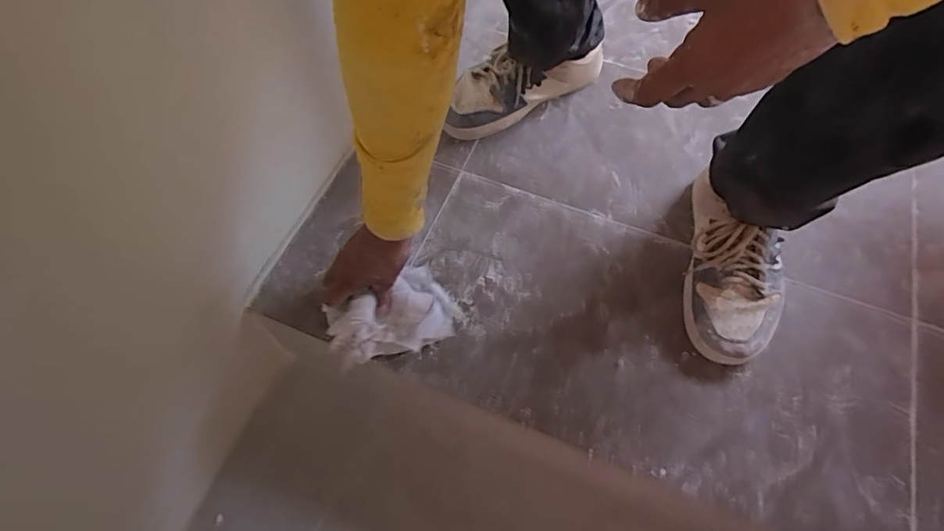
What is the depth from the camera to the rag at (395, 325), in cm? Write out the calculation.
Edge pixels: (329, 348), (446, 291)
Physical size across the view: about 15.6 cm
Size in the image = sqrt((446 - 329)^2 + (348 - 291)^2) = 130 px
Focal length: about 500 px
Depth = focal length * physical size / size in the image = 500 * 15.6 / 130 = 60.0 cm
